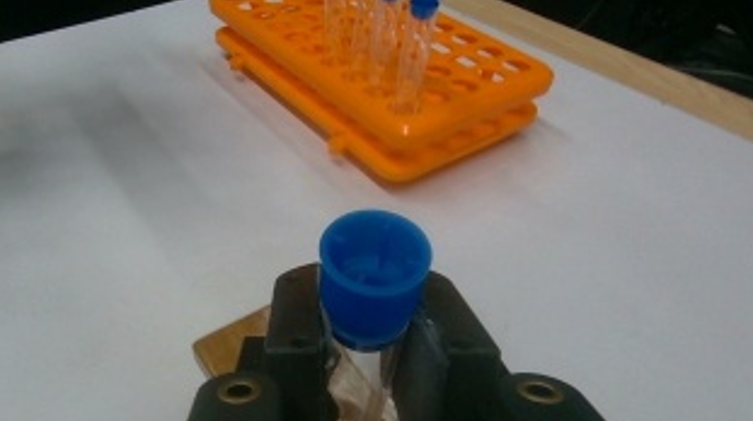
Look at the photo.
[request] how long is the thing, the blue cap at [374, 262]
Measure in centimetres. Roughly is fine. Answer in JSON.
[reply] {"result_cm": 2}
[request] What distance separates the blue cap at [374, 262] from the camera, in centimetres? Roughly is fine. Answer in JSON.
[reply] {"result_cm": 9}
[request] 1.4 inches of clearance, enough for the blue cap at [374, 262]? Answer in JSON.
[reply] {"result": true}
